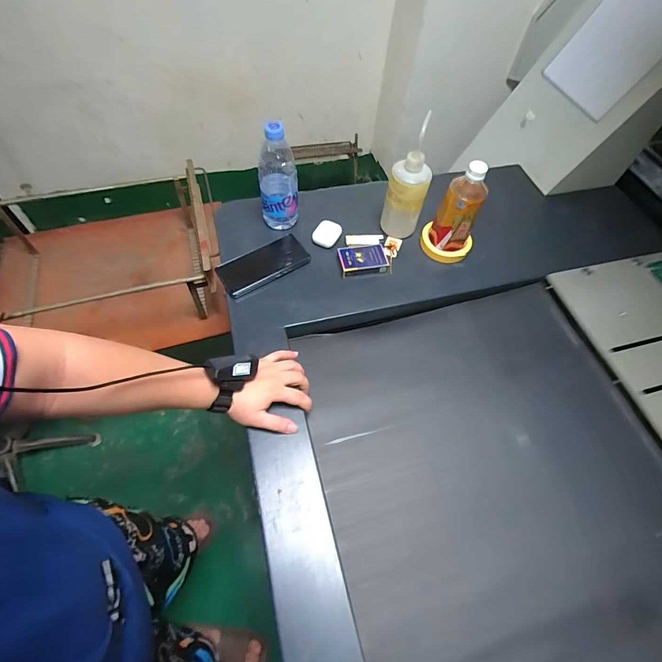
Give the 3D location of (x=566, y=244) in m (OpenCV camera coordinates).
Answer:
(0.481, -0.177, 0.758)

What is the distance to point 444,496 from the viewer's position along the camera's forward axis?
542 mm

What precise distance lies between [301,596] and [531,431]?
404mm

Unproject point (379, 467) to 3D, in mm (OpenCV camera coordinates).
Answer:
(73, 203, 565)

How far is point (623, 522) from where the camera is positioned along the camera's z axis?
0.521 metres

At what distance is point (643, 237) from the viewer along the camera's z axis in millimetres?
790

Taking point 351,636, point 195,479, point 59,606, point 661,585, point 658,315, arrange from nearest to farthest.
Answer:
1. point 59,606
2. point 351,636
3. point 661,585
4. point 658,315
5. point 195,479

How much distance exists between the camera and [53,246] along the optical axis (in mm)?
1149

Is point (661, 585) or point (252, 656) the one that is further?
point (252, 656)

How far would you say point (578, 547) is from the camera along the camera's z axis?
0.511 meters

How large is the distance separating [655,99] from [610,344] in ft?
1.628

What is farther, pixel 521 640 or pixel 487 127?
pixel 487 127

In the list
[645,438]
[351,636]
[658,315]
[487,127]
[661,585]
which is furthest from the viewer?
[487,127]

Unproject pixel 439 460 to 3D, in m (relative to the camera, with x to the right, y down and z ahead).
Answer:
(0.163, 0.195, 0.568)

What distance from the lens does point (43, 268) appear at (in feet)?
3.649

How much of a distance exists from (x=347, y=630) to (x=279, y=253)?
579 mm

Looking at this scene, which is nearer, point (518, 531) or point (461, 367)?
point (518, 531)

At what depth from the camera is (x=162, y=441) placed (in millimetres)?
1355

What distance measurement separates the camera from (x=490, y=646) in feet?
1.537

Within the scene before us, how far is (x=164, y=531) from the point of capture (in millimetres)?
702

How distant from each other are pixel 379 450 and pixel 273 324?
271 millimetres

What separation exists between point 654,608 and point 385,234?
686 millimetres

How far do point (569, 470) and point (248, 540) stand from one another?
101.9 cm
